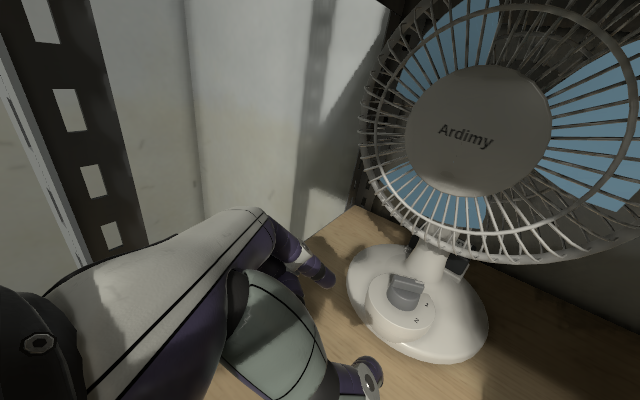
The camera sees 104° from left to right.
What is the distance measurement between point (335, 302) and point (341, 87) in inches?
13.92

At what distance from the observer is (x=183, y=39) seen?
632mm

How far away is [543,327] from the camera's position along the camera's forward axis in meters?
0.302

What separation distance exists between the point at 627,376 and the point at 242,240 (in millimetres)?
426

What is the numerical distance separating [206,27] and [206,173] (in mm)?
397

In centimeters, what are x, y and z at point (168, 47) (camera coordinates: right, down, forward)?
(-37.1, -37.4, 61.3)

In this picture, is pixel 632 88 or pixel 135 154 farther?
pixel 135 154

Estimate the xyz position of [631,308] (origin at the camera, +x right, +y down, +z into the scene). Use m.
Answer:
(0.395, 0.138, 0.317)

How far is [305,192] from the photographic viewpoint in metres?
0.578

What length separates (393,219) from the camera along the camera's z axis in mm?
470

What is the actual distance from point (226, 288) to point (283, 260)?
81mm

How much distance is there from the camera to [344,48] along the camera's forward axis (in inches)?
16.43

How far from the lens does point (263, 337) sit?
74mm

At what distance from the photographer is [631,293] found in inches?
12.30

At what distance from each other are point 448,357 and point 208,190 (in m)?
0.791

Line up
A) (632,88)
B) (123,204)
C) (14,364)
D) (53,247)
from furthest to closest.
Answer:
1. (53,247)
2. (123,204)
3. (632,88)
4. (14,364)

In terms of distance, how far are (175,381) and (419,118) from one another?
18.0 cm

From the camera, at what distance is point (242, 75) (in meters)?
0.571

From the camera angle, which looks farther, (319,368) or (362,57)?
(362,57)

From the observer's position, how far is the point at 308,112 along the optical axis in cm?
50.0

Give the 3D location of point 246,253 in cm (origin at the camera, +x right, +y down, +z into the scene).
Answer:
(-2.7, 2.0, 9.3)

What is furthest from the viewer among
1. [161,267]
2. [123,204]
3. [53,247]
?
[53,247]

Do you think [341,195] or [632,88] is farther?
[341,195]
